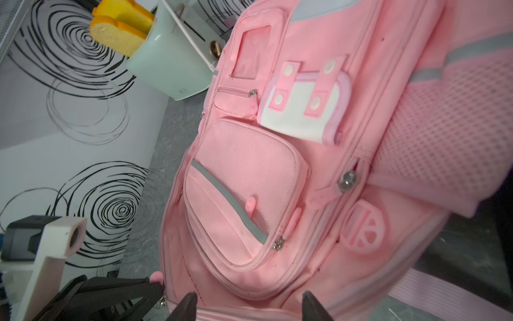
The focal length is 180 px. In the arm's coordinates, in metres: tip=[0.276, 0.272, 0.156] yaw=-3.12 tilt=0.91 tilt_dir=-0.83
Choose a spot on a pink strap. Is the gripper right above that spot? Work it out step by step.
Pink strap: pixel (421, 290)
Going straight down, the gripper lands at: (310, 240)
Error right in the picture ~ 0.065 m
Error up in the picture ~ -0.040 m
Picture right, in the arm's axes = (cos(yaw), sin(yaw)) = (cos(-3.12), sin(-3.12)) = (-1.000, -0.022)
Picture up, in the arm's axes = (-sin(yaw), cos(yaw)) = (0.022, -1.000)
Move = error right * picture right + error up * picture up = 0.065 * (-1.000, -0.022) + (-0.040) * (0.022, -1.000) = (-0.066, 0.039) m
Goal = tip + move = (0.276, 0.272) + (-0.066, 0.039) = (0.210, 0.311) m
Length of the move = sqrt((-0.066)**2 + 0.039**2) = 0.077 m
Lined up (within 0.02 m)? 0.077 >= 0.02, so no
